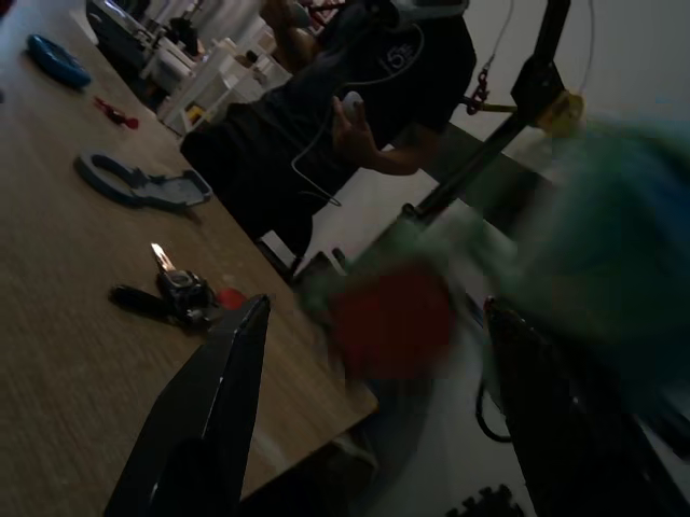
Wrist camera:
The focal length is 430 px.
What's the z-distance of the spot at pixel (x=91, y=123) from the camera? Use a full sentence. Measured from the camera, the spot at pixel (x=91, y=123) is 43.5 centimeters away.
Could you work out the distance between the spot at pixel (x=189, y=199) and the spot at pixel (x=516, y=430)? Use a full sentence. The spot at pixel (x=516, y=430) lies at a distance from the spot at pixel (x=189, y=199) of about 43.4 centimeters.
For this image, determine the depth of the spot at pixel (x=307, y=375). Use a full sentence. The camera is separated from the spot at pixel (x=307, y=375) by 39.2 centimeters.
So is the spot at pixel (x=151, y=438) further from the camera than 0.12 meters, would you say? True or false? false
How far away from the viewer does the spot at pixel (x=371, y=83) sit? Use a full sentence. Seen from the camera, the spot at pixel (x=371, y=83) lies at a depth of 100.9 centimeters.
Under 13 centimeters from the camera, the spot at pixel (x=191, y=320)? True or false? false
